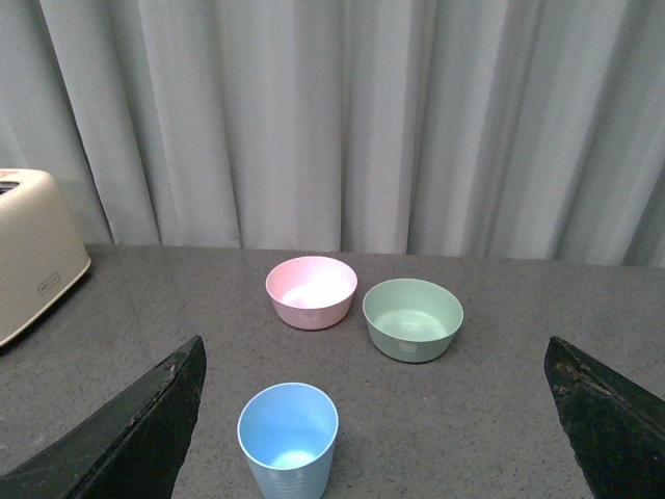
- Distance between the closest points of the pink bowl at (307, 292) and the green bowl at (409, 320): 1.6 cm
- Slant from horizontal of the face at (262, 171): 87°
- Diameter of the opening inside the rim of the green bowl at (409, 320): 11.1 cm
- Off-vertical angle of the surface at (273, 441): 13°
